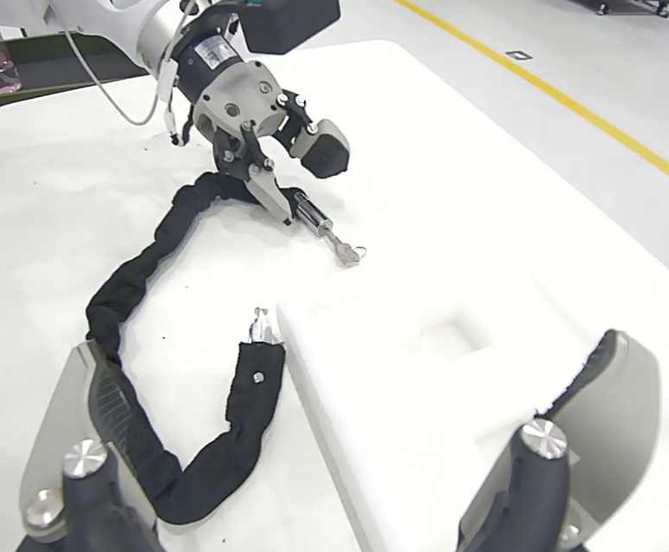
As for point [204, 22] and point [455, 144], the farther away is point [455, 144].
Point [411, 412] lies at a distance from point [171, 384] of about 16.7 centimetres.
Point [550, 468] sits 7.1 centimetres from the camera.
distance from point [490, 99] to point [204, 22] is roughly 208.1 centimetres
